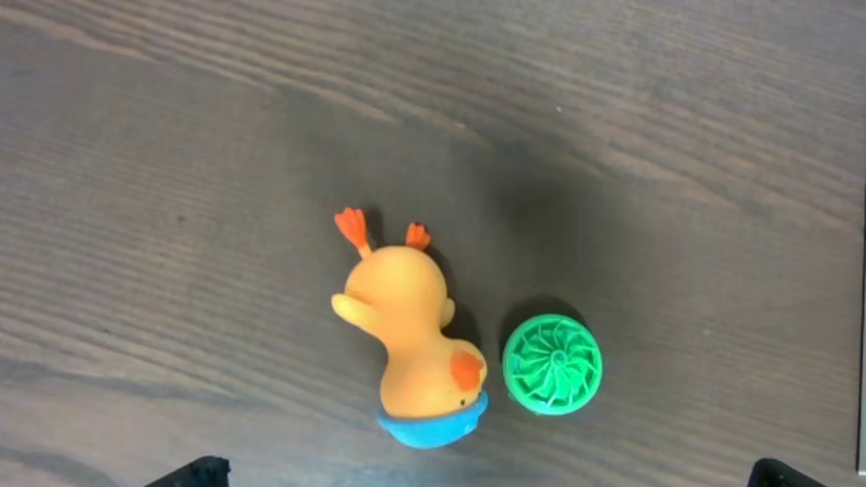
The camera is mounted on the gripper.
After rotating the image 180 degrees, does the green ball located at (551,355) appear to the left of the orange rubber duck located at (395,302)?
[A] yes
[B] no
[A] yes
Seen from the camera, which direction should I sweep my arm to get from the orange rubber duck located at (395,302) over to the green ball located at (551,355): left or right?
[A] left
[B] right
[B] right
